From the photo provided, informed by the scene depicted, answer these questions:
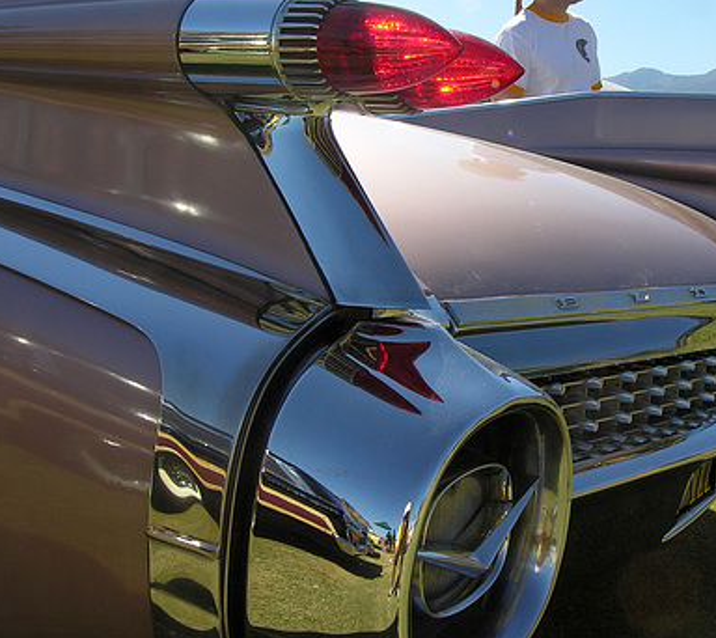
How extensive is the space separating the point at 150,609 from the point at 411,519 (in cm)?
32

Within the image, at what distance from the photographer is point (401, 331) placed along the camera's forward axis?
3.43ft

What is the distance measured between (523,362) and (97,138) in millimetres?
685

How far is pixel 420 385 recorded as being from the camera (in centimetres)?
97

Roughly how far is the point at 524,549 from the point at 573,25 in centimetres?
321

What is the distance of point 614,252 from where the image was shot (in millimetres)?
1654

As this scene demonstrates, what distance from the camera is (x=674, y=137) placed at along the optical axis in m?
2.39

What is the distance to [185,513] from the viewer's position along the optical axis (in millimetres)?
964

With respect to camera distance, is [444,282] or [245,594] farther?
[444,282]

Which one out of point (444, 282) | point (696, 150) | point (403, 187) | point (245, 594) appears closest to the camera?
point (245, 594)

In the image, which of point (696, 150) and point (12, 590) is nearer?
point (12, 590)

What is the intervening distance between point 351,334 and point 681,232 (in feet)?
3.95

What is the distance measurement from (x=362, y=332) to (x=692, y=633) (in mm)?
1563

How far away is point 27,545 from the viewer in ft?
3.49

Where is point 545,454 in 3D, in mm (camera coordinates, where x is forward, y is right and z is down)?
(1124, 240, 173)

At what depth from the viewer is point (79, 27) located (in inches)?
43.5

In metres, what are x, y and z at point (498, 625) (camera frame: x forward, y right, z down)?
(1.13, 0.18, 0.39)

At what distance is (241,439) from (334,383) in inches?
4.5

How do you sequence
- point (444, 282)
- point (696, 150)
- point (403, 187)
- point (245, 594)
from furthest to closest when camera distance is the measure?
1. point (696, 150)
2. point (403, 187)
3. point (444, 282)
4. point (245, 594)

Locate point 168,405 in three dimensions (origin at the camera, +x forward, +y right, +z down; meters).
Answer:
(0.99, -0.20, 0.09)

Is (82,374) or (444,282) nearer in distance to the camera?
(82,374)

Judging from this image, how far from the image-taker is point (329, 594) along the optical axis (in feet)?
3.04

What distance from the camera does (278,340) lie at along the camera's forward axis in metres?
0.99
